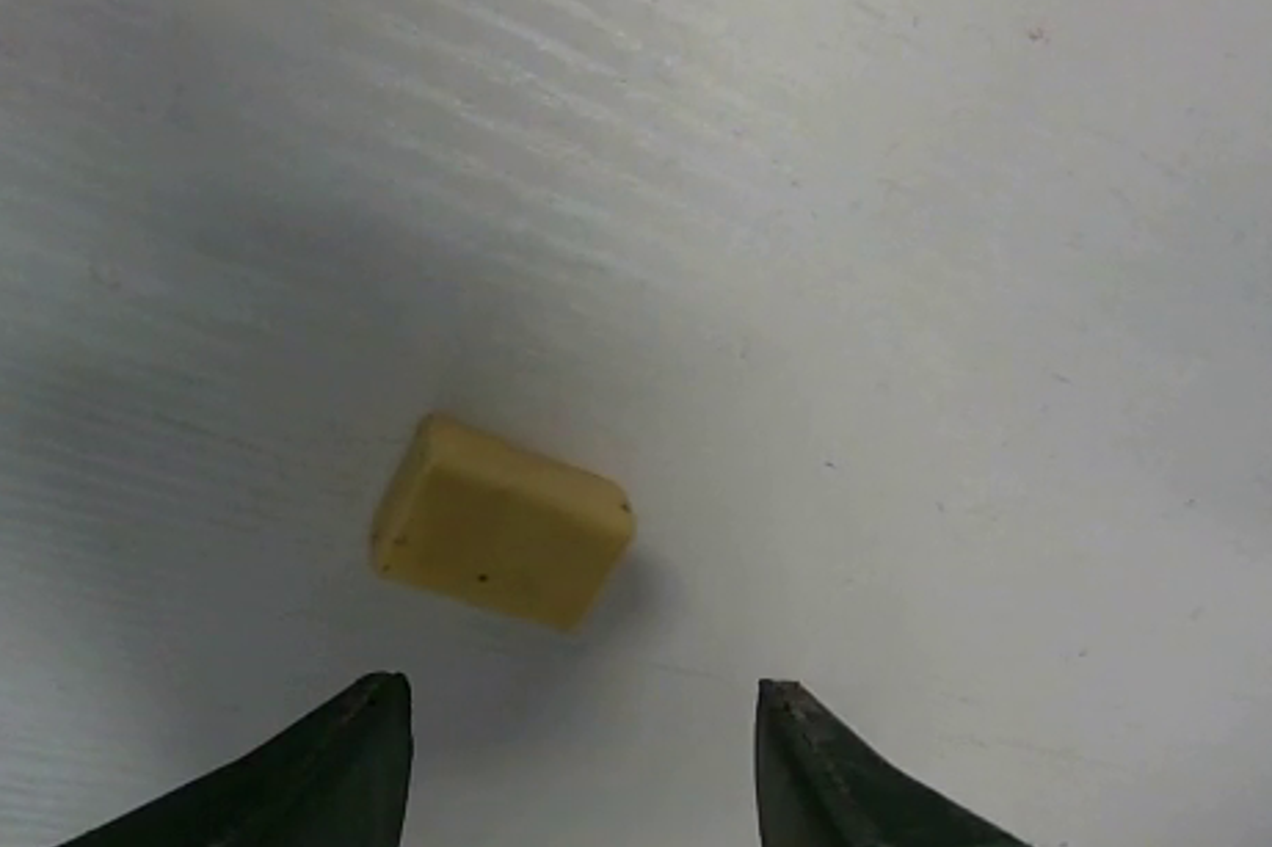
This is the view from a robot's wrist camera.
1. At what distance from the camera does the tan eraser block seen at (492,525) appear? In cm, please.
Roughly 14.9cm.
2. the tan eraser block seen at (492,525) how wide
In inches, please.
Close to 0.9in.
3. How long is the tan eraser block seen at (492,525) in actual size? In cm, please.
3.4cm end to end.
